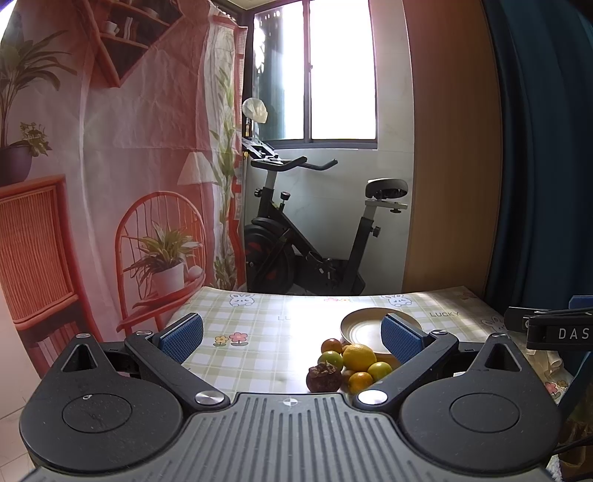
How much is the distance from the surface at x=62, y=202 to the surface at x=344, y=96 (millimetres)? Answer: Approximately 1612 millimetres
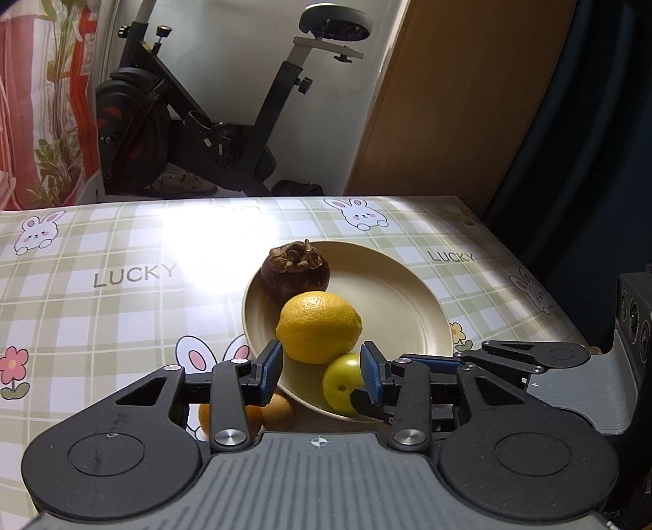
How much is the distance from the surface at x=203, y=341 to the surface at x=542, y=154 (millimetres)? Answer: Approximately 638 millimetres
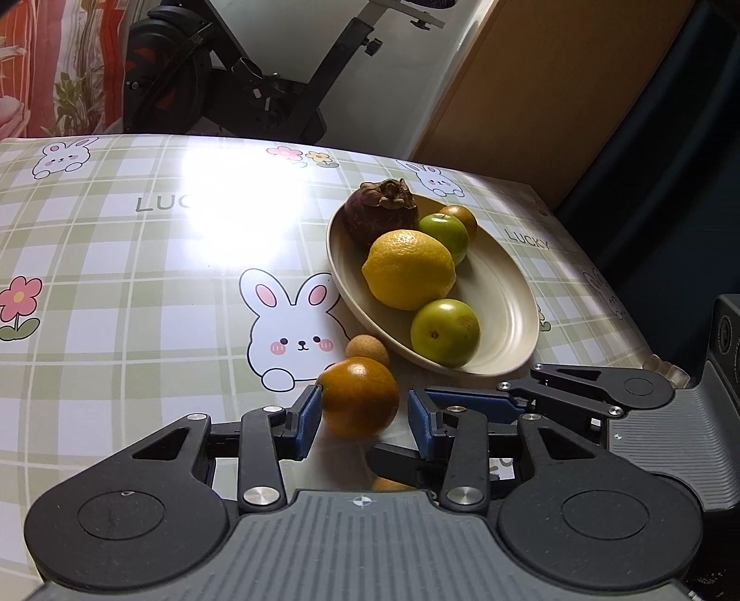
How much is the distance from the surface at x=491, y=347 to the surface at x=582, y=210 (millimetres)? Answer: Approximately 498 millimetres
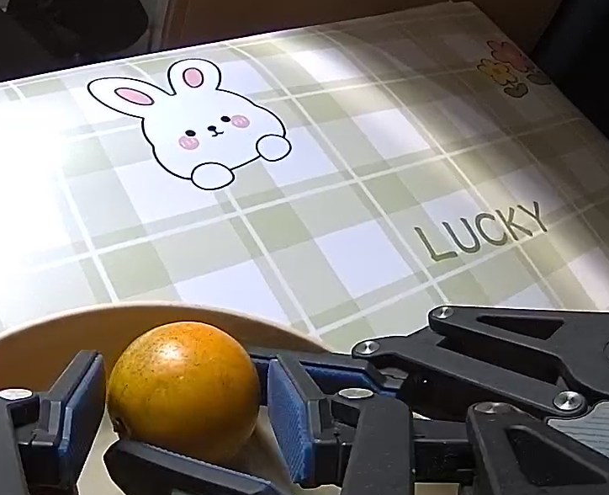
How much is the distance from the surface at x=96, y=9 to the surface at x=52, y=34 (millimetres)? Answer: Approximately 91 millimetres
